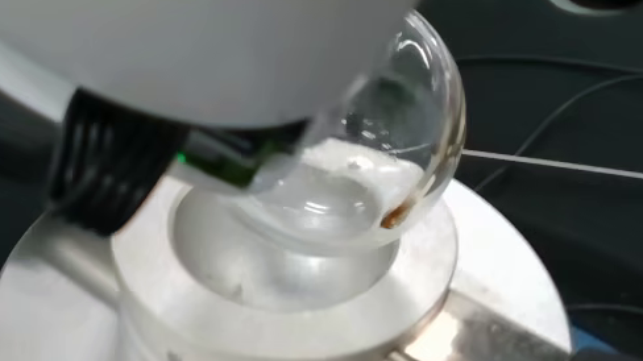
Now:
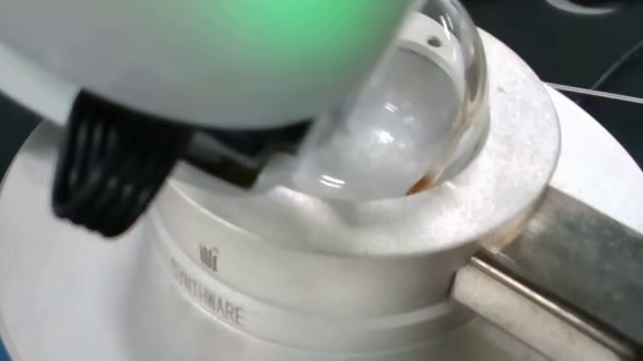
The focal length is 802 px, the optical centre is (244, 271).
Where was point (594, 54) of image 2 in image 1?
[518, 121]
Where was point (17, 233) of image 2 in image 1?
[10, 338]
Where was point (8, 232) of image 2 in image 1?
[2, 337]
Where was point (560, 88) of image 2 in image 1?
[488, 156]
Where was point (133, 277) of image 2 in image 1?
out of view
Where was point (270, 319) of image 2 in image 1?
out of view
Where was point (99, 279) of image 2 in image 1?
out of view
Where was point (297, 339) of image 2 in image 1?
out of view
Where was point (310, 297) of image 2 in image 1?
out of view
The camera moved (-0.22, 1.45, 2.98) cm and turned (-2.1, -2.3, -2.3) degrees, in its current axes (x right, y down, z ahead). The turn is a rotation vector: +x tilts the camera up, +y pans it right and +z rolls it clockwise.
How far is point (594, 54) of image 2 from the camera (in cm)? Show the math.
Same point in image 1: (518, 121)
Lens distortion: small
Without the rotation = (518, 121) rotated by (2.1, 2.3, 2.3) degrees = (563, 100)
Shift in y = 100 - 54 = 46 px
Pixels from centre = 100 - 271 = -171 px
Depth = (focal length * move down - pixels from centre * move ahead) / shift = (802 * 1.45 - (-171) * 2.98) / 46 = (1162.9 - (-509.58)) / 46 = 1672.48 / 46 = 36.4 cm
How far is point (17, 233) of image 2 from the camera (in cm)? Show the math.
Same point in image 1: (10, 338)
Lens distortion: small
Without the rotation = (10, 338) rotated by (2.1, 2.3, 2.3) degrees = (43, 299)
Shift in y = 299 - 233 = 66 px
Pixels from centre = 299 - 271 = 28 px
Depth = (focal length * move down - pixels from centre * move ahead) / shift = (802 * 1.45 - 28 * 2.98) / 66 = (1162.9 - 83.44) / 66 = 1079.46 / 66 = 16.4 cm
